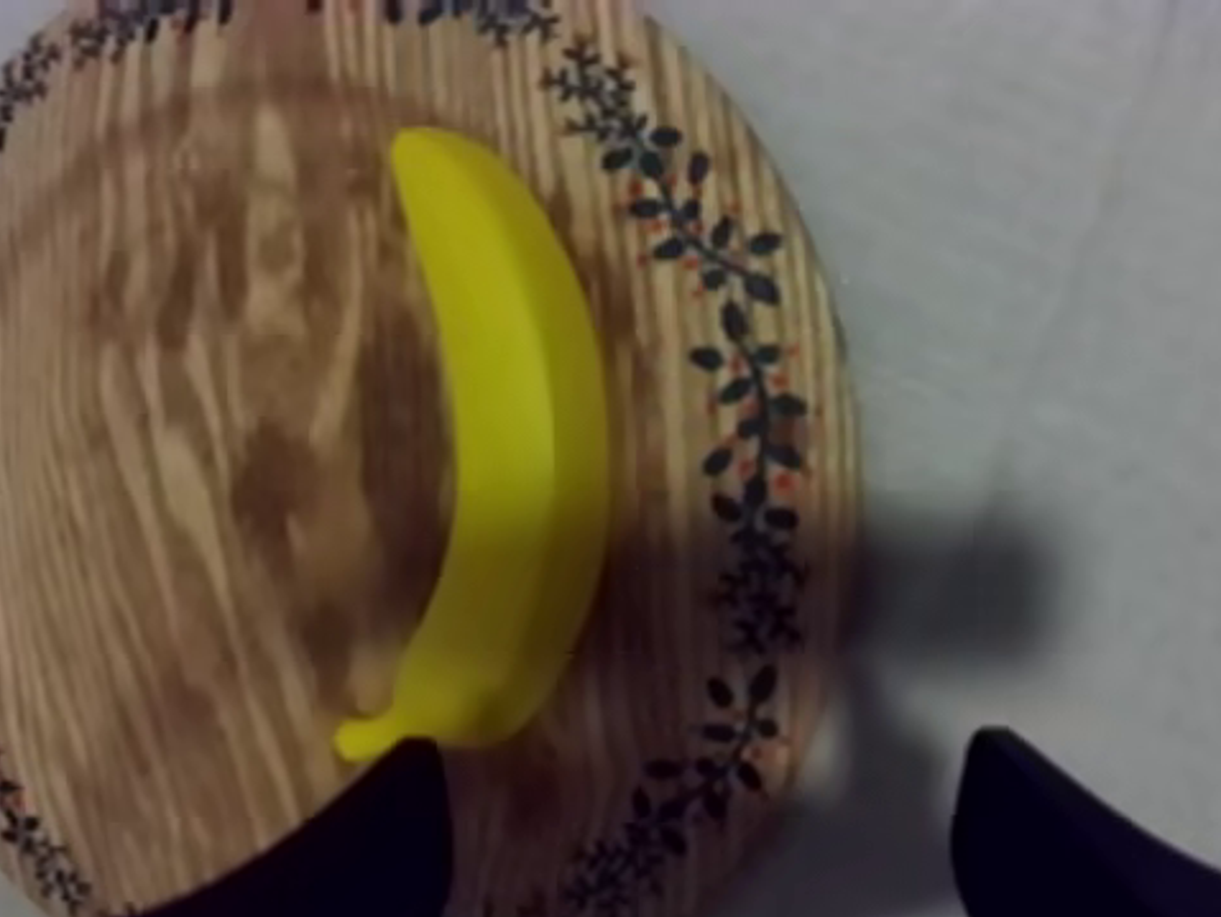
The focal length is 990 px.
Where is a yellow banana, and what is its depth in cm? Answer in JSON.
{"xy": [504, 461], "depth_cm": 21.0}
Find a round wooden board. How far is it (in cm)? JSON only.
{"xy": [131, 512], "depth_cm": 25.3}
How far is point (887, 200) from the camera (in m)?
0.228
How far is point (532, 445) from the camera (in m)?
0.208
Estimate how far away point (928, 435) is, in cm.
22.9
